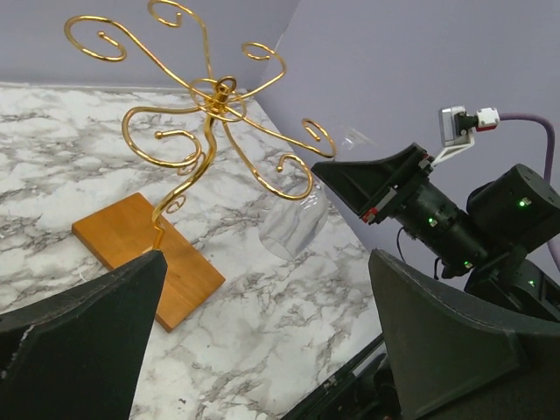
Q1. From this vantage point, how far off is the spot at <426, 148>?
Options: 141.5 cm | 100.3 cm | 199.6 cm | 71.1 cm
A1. 71.1 cm

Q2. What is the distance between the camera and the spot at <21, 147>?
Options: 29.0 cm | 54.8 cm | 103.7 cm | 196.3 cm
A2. 54.8 cm

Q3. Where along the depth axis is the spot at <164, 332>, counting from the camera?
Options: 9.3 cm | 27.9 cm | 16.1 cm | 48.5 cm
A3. 48.5 cm

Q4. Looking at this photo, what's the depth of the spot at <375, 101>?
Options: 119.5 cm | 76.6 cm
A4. 76.6 cm

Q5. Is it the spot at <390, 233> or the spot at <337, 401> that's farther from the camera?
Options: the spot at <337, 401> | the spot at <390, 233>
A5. the spot at <390, 233>

